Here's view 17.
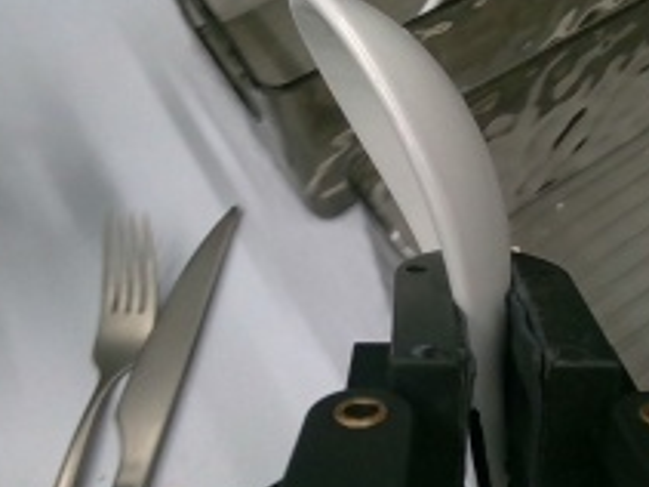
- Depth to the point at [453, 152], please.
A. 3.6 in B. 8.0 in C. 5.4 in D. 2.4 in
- A
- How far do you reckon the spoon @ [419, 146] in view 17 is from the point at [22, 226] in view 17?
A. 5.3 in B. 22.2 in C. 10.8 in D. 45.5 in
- C
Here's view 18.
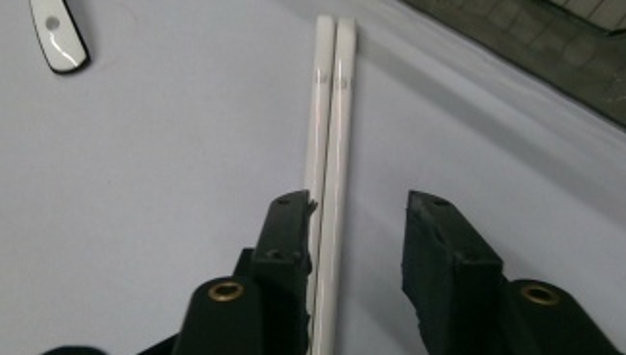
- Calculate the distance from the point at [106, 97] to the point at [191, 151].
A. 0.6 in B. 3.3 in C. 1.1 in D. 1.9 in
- D
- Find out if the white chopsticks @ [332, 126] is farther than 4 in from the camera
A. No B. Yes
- B
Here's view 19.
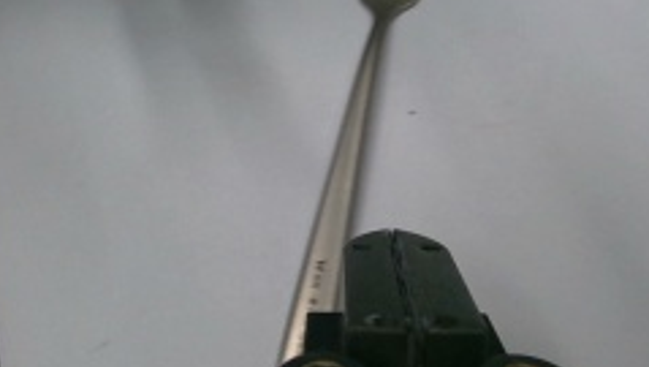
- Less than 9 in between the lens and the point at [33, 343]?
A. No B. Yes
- B
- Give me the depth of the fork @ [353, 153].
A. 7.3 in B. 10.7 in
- A
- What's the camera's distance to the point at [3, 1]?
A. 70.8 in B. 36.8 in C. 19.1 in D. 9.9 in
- D
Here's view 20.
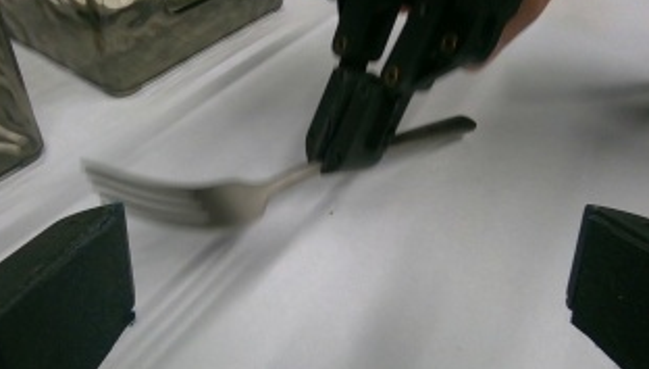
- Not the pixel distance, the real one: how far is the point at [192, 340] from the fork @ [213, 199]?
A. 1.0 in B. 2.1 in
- B
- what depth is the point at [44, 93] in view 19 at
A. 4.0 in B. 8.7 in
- B
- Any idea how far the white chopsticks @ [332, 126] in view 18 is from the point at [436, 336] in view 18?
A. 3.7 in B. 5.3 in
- A
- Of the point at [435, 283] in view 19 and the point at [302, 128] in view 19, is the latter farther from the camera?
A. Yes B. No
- A
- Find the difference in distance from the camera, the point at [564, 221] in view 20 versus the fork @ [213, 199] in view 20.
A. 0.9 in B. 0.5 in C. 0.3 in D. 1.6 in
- D
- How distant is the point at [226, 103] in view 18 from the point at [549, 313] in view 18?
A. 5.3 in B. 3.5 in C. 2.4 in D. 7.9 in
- A
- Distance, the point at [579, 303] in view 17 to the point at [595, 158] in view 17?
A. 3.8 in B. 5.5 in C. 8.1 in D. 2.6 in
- C
